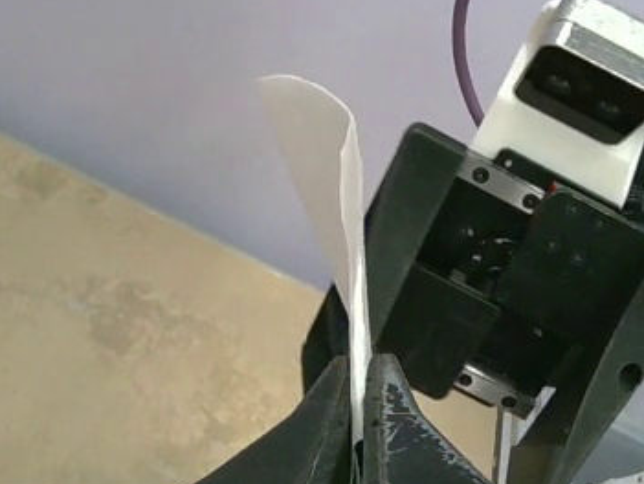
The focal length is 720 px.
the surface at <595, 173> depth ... 23.6 cm
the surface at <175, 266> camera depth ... 76.5 cm
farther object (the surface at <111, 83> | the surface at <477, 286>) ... the surface at <111, 83>
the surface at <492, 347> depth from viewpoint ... 26.8 cm
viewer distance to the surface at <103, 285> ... 71.4 cm
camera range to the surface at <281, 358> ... 73.6 cm
